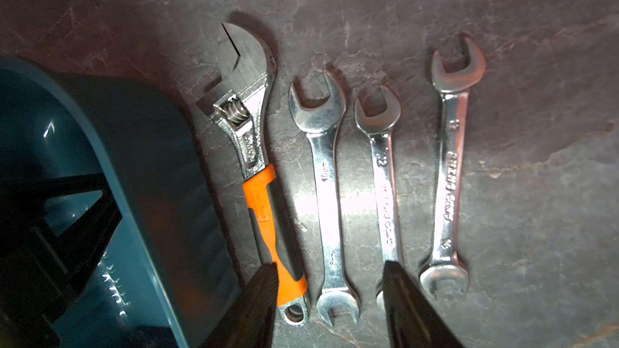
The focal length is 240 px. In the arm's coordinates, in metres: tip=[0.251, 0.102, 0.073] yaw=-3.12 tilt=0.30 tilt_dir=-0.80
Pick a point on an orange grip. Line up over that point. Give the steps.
Orange grip: pixel (276, 241)
Going straight down, the gripper lands at: (349, 200)
Offset right in the picture ≈ -0.047 m
Offset up in the picture ≈ -0.026 m
Picture right, in the arm's axes = (cos(yaw), sin(yaw)) = (cos(-3.12), sin(-3.12)) = (-1.000, -0.022)
Picture up, in the arm's axes = (-sin(yaw), cos(yaw)) = (0.022, -1.000)
Move = offset right · picture right + offset up · picture up = -0.047 · (-1.000, -0.022) + (-0.026) · (0.022, -1.000) = (0.046, 0.027) m
Goal = tip + move = (0.251, 0.102) + (0.046, 0.027) = (0.297, 0.129) m
Length of the move = √(0.046² + 0.027²) = 0.053 m
Lined up before moving (within 0.02 m)? 0.053 ≥ 0.02, so no
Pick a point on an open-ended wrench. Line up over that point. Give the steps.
Open-ended wrench: pixel (318, 122)
Going straight down, the gripper lands at: (349, 200)
Offset right in the picture ≈ -0.020 m
Offset up in the picture ≈ 0.049 m
Picture right, in the arm's axes = (cos(yaw), sin(yaw)) = (cos(-3.12), sin(-3.12)) = (-1.000, -0.022)
Picture up, in the arm's axes = (-sin(yaw), cos(yaw)) = (0.022, -1.000)
Move = offset right · picture right + offset up · picture up = -0.020 · (-1.000, -0.022) + 0.049 · (0.022, -1.000) = (0.021, -0.049) m
Goal = tip + move = (0.251, 0.102) + (0.021, -0.049) = (0.272, 0.053) m
Length of the move = √(0.021² + (-0.049)²) = 0.053 m
Lined up before moving (within 0.02 m)? 0.053 ≥ 0.02, so no
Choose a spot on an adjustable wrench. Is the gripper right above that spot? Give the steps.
Adjustable wrench: pixel (234, 103)
Going straight down, the gripper lands at: (349, 200)
Offset right in the picture ≈ -0.070 m
Offset up in the picture ≈ 0.061 m
Picture right, in the arm's axes = (cos(yaw), sin(yaw)) = (cos(-3.12), sin(-3.12)) = (-1.000, -0.022)
Picture up, in the arm's axes = (-sin(yaw), cos(yaw)) = (0.022, -1.000)
Move = offset right · picture right + offset up · picture up = -0.070 · (-1.000, -0.022) + 0.061 · (0.022, -1.000) = (0.071, -0.059) m
Goal = tip + move = (0.251, 0.102) + (0.071, -0.059) = (0.322, 0.043) m
Length of the move = √(0.071² + (-0.059)²) = 0.092 m
Lined up (within 0.02 m)? 0.092 ≥ 0.02, so no
